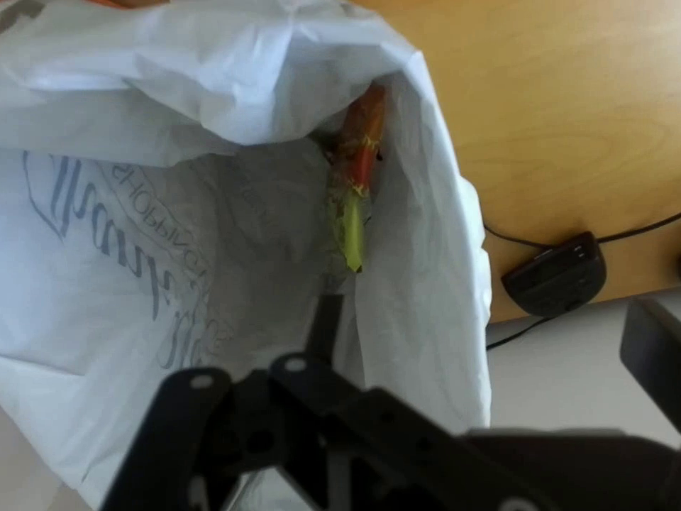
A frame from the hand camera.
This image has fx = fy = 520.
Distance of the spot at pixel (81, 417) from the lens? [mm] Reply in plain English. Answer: Depth: 268 millimeters.
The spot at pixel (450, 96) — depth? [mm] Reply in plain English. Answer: The depth is 450 millimeters.
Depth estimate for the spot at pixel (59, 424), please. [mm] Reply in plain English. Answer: 259 millimeters, roughly.
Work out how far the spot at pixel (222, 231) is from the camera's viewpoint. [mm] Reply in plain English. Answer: Approximately 414 millimeters.
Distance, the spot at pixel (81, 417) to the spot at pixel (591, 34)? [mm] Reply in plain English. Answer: Straight line: 447 millimeters.
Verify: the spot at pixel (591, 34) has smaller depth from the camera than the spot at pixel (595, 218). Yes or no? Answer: yes
